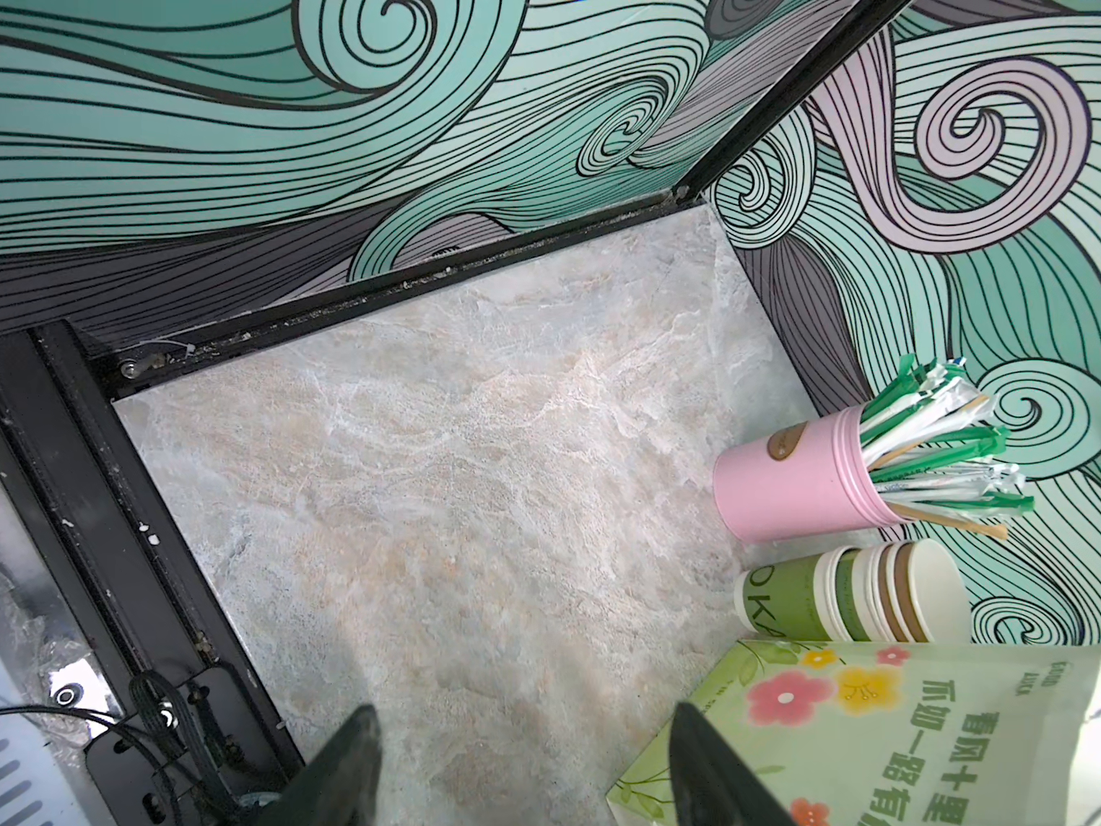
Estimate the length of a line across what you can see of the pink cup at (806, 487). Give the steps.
Actual span ≈ 14.8 cm
Edges: (720, 516), (865, 468)
Apparent span = √((865 − 720)² + (516 − 468)²) = 153 px
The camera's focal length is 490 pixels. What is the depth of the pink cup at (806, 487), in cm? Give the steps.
Distance from the camera = focal length × actual span ÷ apparent span = 490 × 14.8 ÷ 153 = 47.4 cm
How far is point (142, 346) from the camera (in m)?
0.363
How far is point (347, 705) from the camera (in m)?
0.323
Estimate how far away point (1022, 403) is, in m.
0.564
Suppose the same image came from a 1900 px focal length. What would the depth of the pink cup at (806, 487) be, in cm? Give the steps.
Distance from the camera = focal length × actual span ÷ apparent span = 1900 × 14.8 ÷ 153 = 183.8 cm
